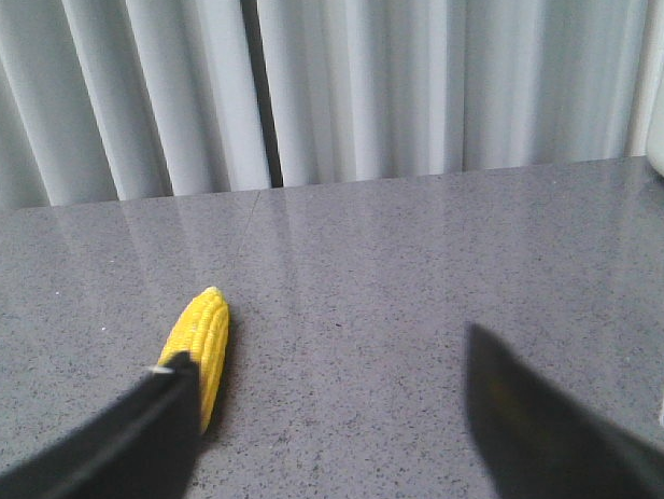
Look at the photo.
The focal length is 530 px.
* **distance from camera to the spot at pixel x=228, y=376:** 44.4 centimeters.
* **distance from camera to the spot at pixel x=132, y=282:** 59.8 centimeters.
* **distance from camera to the spot at pixel x=281, y=404:** 41.0 centimeters.
* **distance from camera to the spot at pixel x=634, y=268:** 52.8 centimeters.
